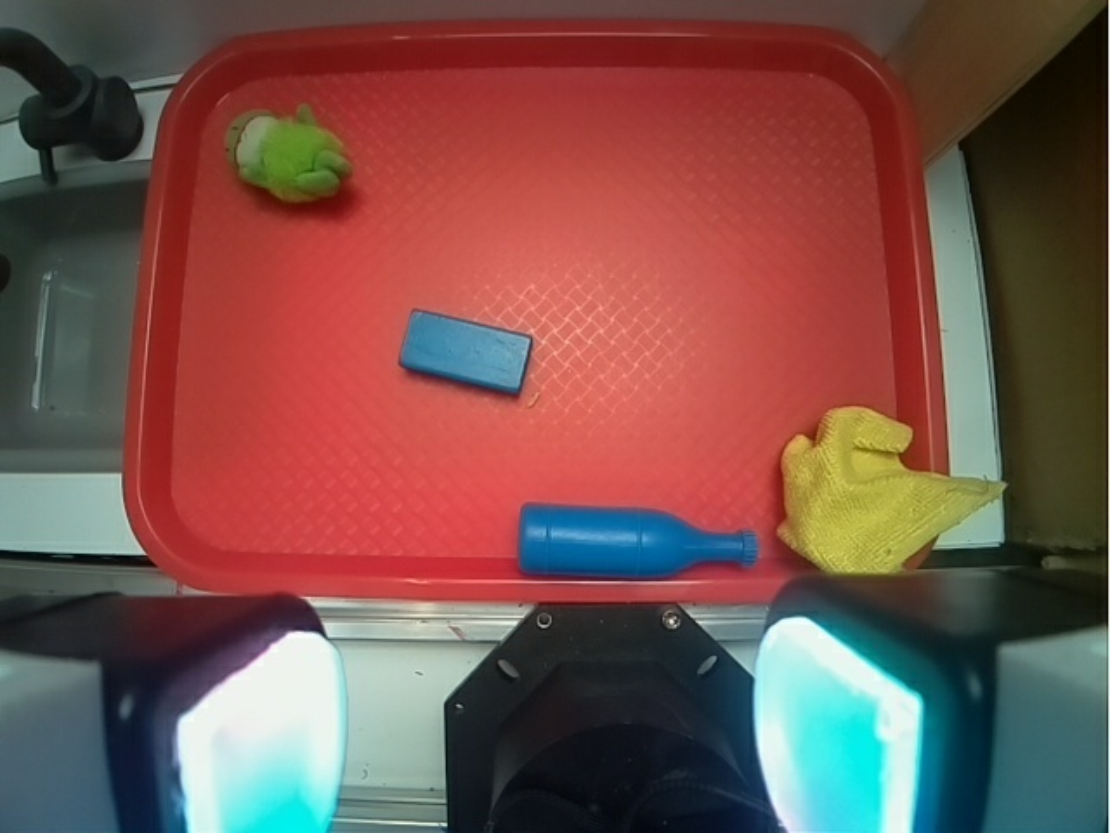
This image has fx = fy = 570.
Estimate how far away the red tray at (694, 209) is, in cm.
32.2
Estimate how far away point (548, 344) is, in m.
0.327
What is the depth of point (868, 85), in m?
0.322
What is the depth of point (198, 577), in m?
0.304
